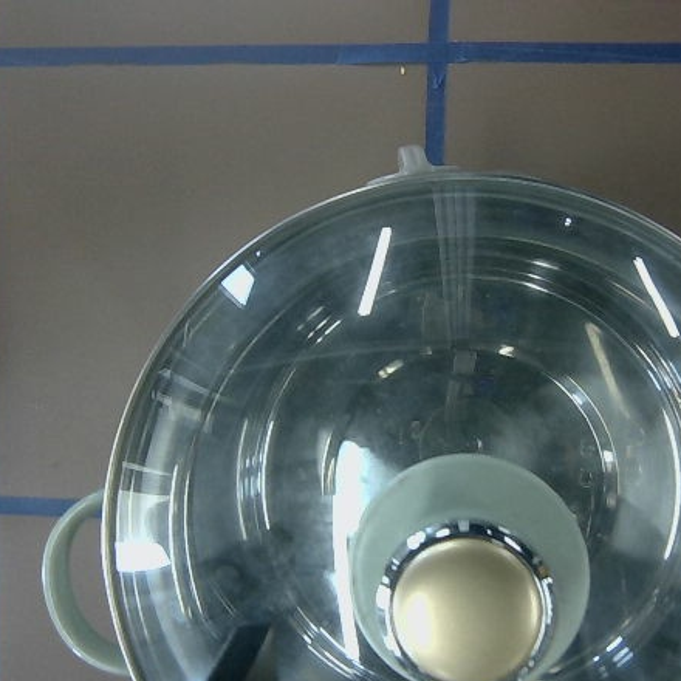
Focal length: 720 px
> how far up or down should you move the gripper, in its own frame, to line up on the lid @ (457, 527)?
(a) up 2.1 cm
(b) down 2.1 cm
a
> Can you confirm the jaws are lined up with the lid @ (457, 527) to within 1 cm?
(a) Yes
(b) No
b
